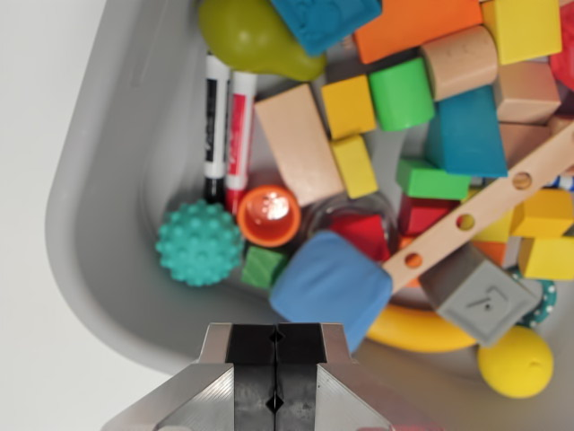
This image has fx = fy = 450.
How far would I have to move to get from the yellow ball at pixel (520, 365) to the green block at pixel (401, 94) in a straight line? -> Approximately 9.9 inches
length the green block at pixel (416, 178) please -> Approximately 2.3 inches
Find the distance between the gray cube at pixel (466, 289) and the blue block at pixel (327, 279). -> Approximately 4.1 inches
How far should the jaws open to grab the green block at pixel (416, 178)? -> Approximately 0.9 inches
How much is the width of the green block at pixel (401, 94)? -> Approximately 1.6 inches
